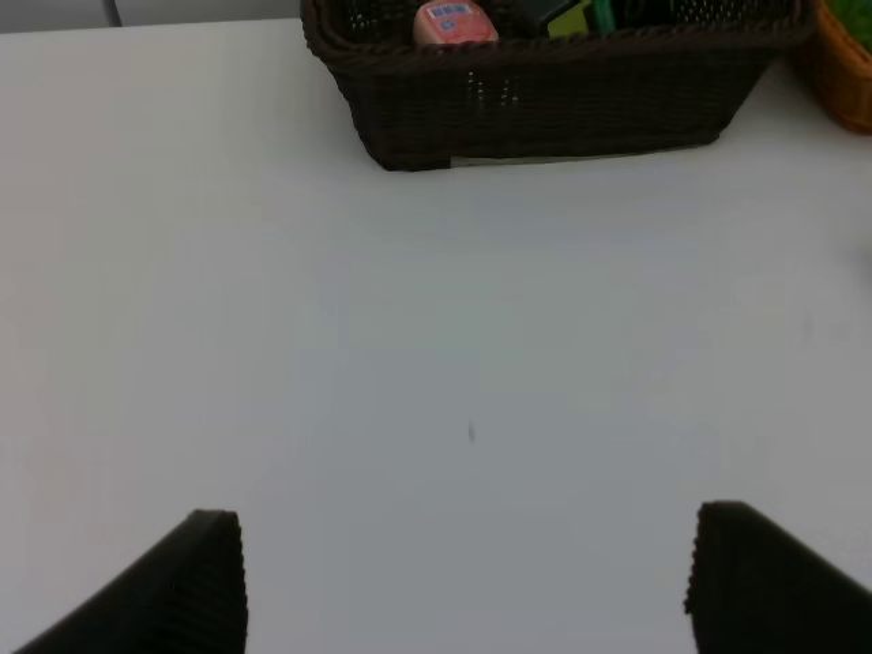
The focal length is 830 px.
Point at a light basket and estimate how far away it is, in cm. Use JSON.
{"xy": [848, 70], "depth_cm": 54.4}
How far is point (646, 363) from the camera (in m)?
0.46
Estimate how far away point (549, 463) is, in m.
0.42
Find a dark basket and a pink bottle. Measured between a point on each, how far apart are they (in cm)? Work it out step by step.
Dark basket: pixel (547, 104), depth ~ 50.8 cm
Pink bottle: pixel (450, 23), depth ~ 55.6 cm
Offset across the image ~ 8.8 cm
Depth offset = 55.6 - 50.8 = 4.8 cm
Straight-line distance = sqrt(offset across the image**2 + depth offset**2) = sqrt(8.8**2 + 4.8**2) = 10.0 cm
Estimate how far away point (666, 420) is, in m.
0.44
